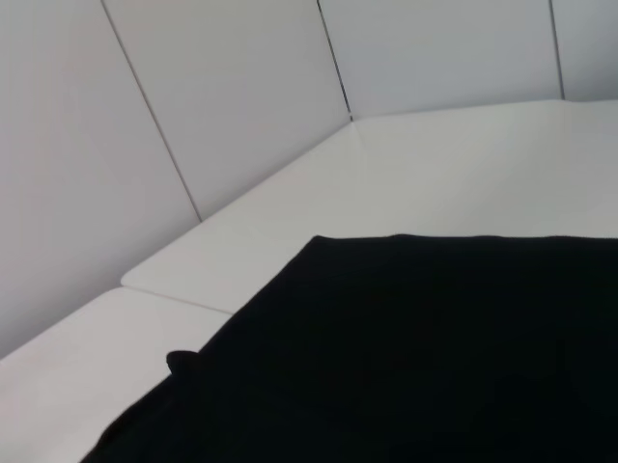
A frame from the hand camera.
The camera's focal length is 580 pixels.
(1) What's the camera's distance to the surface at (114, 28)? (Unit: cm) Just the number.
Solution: 81.3
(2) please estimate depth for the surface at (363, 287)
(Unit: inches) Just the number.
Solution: 23.3
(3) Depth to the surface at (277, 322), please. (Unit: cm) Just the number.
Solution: 58.5
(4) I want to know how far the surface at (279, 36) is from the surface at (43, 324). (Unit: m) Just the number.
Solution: 0.590
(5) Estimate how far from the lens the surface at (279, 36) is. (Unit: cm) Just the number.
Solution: 100.3
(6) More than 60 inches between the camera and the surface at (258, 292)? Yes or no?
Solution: no
